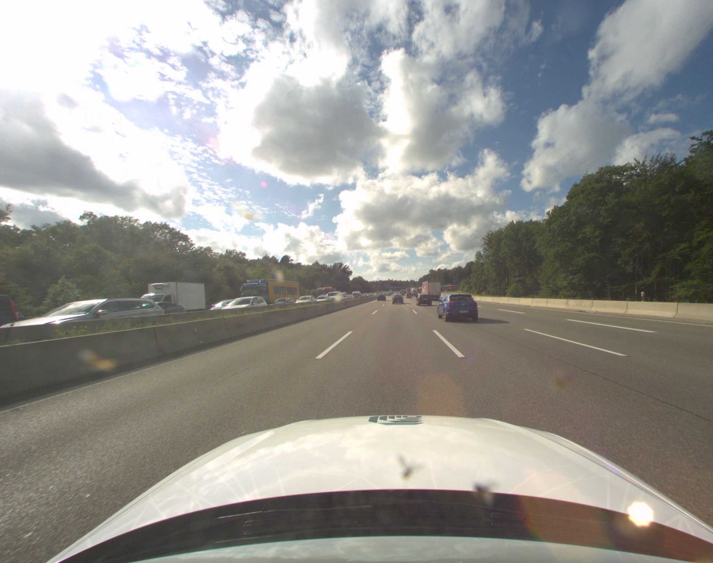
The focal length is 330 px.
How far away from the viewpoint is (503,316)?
1973 centimetres

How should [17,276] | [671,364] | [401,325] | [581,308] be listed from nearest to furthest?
1. [671,364]
2. [401,325]
3. [581,308]
4. [17,276]

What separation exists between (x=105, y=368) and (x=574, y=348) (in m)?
11.0

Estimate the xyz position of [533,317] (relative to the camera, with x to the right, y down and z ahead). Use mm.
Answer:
(10180, 2061, 17603)

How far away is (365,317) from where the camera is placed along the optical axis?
2245cm

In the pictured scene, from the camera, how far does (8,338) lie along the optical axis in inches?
256

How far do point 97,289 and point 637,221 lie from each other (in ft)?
235

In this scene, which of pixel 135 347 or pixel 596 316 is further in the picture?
pixel 596 316

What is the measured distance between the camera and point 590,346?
26.5 ft

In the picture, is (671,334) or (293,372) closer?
(293,372)

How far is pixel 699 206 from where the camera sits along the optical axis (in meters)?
38.9

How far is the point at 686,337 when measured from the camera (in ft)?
29.2

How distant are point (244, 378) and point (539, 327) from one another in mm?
11698

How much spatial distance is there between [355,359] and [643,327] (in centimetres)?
1194

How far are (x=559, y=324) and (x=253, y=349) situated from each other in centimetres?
1277

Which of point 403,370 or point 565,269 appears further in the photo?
point 565,269

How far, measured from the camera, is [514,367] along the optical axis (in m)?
6.11

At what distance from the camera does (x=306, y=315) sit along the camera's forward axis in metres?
23.1

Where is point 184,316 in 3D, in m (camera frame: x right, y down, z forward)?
(-6.13, 1.26, 12.48)

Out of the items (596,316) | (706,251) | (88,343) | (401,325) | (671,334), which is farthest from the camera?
(706,251)

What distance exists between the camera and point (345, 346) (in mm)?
9639

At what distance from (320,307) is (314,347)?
17902 millimetres

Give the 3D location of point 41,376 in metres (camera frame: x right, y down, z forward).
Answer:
(-5.47, 1.67, 6.30)
